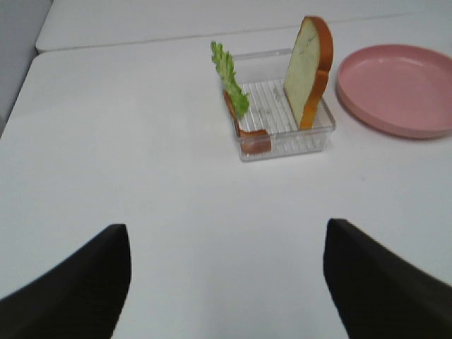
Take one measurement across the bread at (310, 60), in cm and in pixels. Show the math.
Physical size: about 14.4 cm
Opposite edges: (295, 120), (322, 19)
Size in pixels = sqrt((322 - 295)^2 + (120 - 19)^2) = 105 px
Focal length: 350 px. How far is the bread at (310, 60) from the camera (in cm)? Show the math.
Depth = focal length * physical size / size in pixels = 350 * 14.4 / 105 = 48.0 cm
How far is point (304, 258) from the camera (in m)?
0.388
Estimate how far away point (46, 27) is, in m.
0.744
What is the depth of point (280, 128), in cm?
52.6
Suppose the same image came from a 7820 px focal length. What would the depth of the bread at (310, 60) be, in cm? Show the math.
Depth = focal length * physical size / size in pixels = 7820 * 14.4 / 105 = 1072.5 cm
